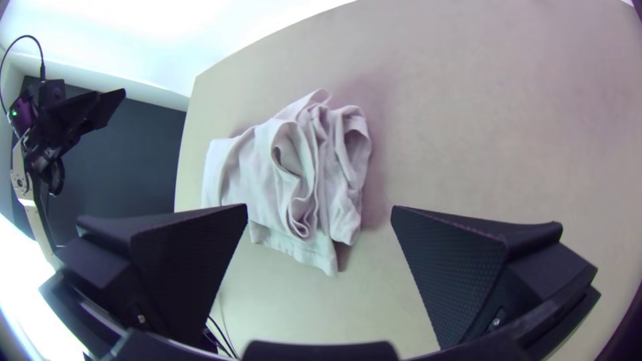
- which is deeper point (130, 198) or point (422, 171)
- point (130, 198)
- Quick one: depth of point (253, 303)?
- 33.0cm
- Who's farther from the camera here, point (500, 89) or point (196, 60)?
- point (196, 60)
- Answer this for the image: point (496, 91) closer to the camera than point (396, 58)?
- yep
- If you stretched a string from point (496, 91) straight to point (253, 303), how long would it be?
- 45.7cm
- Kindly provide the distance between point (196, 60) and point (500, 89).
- 72.2cm
